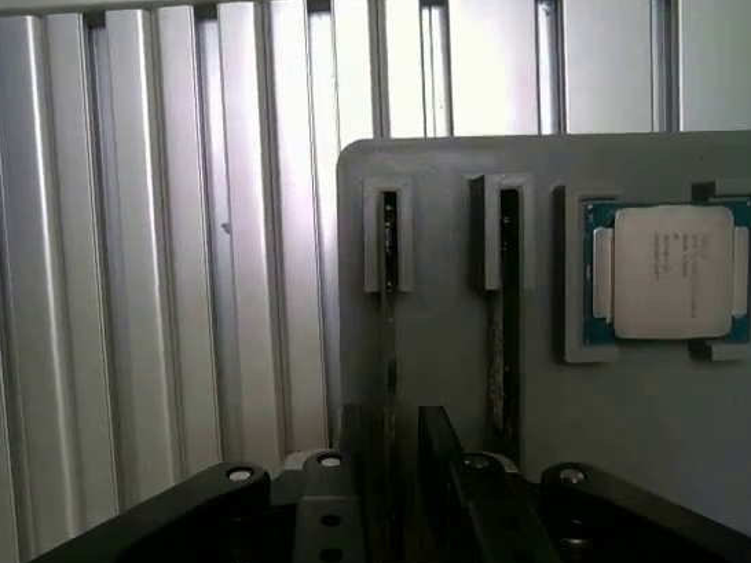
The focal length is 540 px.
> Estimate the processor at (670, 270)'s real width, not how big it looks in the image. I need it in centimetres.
About 5.2 centimetres
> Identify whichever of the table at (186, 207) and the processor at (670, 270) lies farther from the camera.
The table
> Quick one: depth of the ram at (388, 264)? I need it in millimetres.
About 165 millimetres
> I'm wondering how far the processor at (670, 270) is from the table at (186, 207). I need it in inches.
About 6.5 inches
